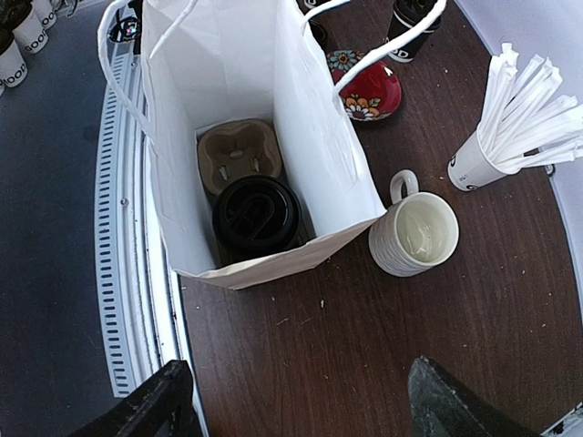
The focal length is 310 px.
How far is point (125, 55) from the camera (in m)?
0.479
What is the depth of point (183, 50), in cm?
24.1
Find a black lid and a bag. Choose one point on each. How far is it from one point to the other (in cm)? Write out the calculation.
Black lid: pixel (256, 211), depth ≈ 29.4 cm
Bag: pixel (223, 61), depth ≈ 27.4 cm
Difference in the image plane ≈ 15.2 cm
Depth difference = 29.4 - 27.4 = 2.0 cm
Total distance = √(difference in the image plane² + depth difference²) = √(15.2² + 2.0²) = 15.3 cm
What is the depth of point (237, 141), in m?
0.419
